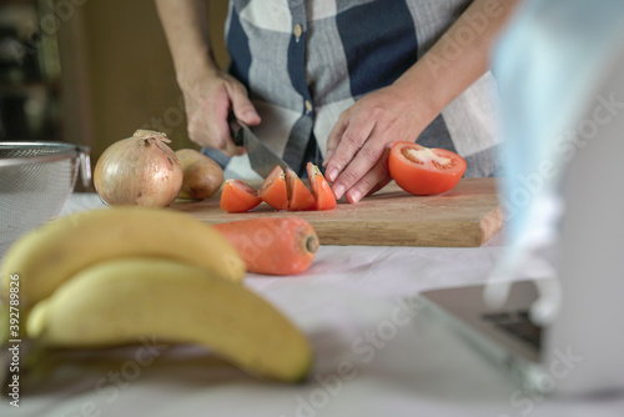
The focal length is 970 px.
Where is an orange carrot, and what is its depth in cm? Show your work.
Location: (272, 244)
Edge pixels: (215, 226), (316, 251)
Apparent size = √((316 - 215)² + (251 - 226)²) = 104 px
Actual size ≈ 7.7 cm
Distance from the camera = focal length · actual size / apparent size = 970 · 7.7 / 104 = 71.8 cm
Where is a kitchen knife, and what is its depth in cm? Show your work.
Location: (255, 149)
Edge pixels: (230, 116), (272, 169)
Apparent size = √((272 - 230)² + (169 - 116)²) = 68 px
Actual size ≈ 7.5 cm
Distance from the camera = focal length · actual size / apparent size = 970 · 7.5 / 68 = 107.0 cm
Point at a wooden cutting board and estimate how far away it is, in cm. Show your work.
Location: (390, 216)
Edge pixels: (175, 209), (502, 216)
Apparent size = √((502 - 175)² + (216 - 209)²) = 327 px
Actual size ≈ 28.7 cm
Distance from the camera = focal length · actual size / apparent size = 970 · 28.7 / 327 = 85.1 cm
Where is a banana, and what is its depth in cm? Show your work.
Location: (171, 316)
Edge pixels: (41, 301), (303, 336)
Apparent size = √((303 - 41)² + (336 - 301)²) = 264 px
Actual size ≈ 15.2 cm
Distance from the camera = focal length · actual size / apparent size = 970 · 15.2 / 264 = 55.8 cm
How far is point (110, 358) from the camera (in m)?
0.587
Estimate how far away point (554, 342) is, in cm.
52.9
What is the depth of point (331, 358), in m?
0.582
